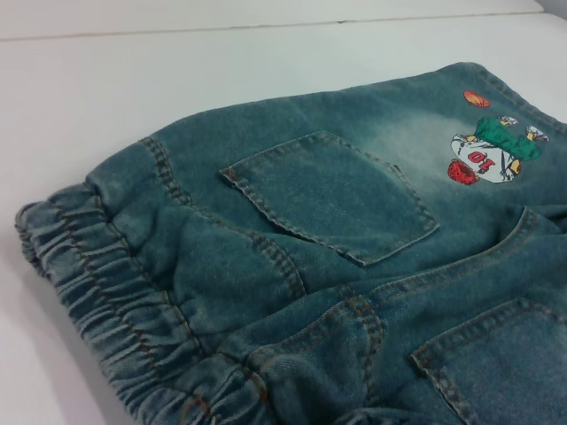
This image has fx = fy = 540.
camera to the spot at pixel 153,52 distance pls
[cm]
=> 43.1 cm
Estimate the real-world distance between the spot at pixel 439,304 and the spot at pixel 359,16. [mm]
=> 417 mm
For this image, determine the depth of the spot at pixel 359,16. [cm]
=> 61.8 cm
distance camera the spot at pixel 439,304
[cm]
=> 30.7 cm
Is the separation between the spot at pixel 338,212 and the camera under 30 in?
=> yes
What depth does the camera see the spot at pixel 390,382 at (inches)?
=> 10.5 in
